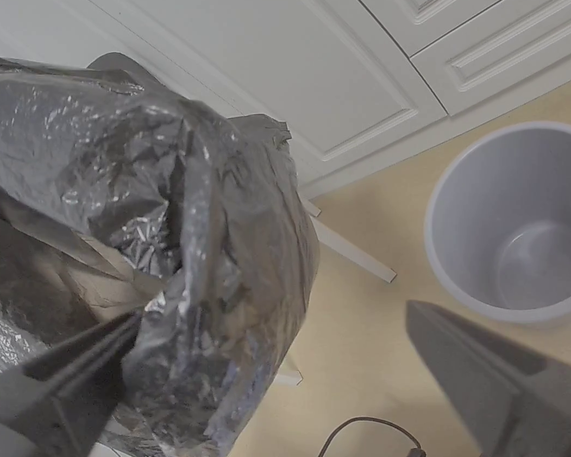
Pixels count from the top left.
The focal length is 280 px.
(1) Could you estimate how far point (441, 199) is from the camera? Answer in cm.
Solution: 33.7 centimetres.
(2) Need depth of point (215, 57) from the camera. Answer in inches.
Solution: 21.1 inches.
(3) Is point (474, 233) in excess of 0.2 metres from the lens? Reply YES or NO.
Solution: YES.
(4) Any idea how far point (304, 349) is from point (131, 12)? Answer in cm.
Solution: 90.3 centimetres.
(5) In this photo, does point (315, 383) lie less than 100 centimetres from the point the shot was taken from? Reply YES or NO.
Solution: YES.
